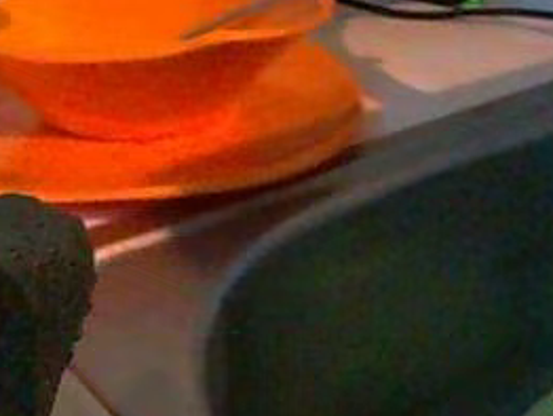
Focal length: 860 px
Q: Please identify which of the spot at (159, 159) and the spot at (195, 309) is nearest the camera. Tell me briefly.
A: The spot at (195, 309) is nearer.
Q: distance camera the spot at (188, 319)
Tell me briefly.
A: I'd say 29.2 cm.
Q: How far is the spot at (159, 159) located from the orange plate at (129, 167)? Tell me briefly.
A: Just about 1.3 cm.
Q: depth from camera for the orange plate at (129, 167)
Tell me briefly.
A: Somewhere near 36.6 cm.
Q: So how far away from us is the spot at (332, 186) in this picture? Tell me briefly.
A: Depth: 36.0 cm.
